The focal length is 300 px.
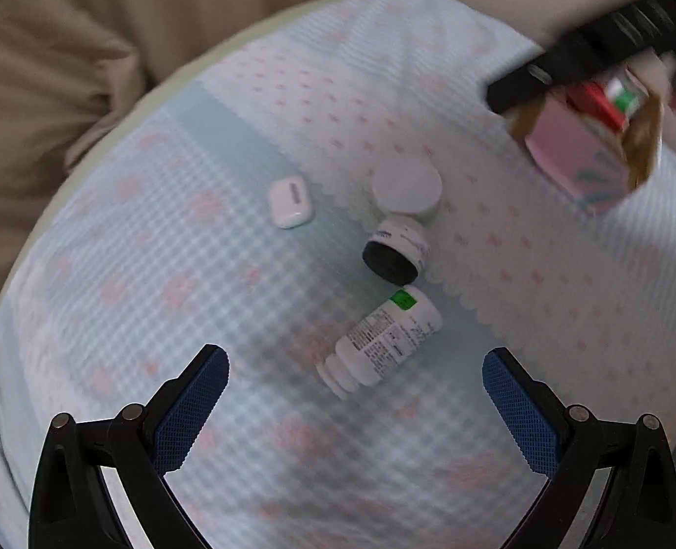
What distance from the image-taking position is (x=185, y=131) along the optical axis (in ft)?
1.34

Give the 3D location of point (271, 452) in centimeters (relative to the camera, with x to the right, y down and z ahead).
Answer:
(-6.9, 17.9, 26.2)

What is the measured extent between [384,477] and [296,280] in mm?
224

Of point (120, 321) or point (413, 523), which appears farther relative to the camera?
point (120, 321)

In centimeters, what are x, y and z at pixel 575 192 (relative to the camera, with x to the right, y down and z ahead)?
(30.5, -10.8, 29.2)

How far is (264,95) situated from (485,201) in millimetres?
371

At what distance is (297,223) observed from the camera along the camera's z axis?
34.3cm

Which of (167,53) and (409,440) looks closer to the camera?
(409,440)

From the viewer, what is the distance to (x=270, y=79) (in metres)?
0.42

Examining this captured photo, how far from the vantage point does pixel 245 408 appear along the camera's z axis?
0.28 meters

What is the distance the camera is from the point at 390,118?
393mm

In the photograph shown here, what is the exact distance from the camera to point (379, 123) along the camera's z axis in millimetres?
392

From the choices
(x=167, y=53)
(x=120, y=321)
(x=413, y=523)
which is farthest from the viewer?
(x=167, y=53)

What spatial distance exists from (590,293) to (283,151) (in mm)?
444

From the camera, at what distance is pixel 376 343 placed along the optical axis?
245 millimetres

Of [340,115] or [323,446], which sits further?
[340,115]

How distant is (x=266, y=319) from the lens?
0.31m

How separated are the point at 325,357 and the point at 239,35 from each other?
0.66 m

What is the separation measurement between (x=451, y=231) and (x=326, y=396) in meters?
0.23

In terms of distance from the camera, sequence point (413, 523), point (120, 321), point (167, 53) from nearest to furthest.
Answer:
point (413, 523) < point (120, 321) < point (167, 53)

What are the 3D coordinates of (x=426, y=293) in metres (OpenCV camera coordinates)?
(0.092, 0.020, 0.304)

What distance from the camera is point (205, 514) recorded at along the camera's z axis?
23.6 centimetres

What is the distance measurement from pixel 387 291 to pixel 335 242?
8.0 centimetres
